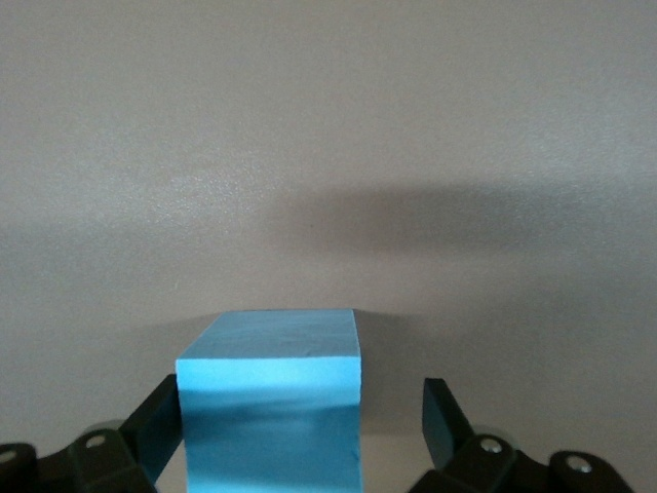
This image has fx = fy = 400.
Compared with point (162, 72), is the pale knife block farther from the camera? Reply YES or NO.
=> This image doesn't seem to have a pale knife block in it.
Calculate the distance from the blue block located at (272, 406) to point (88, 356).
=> About 0.110 m apart.
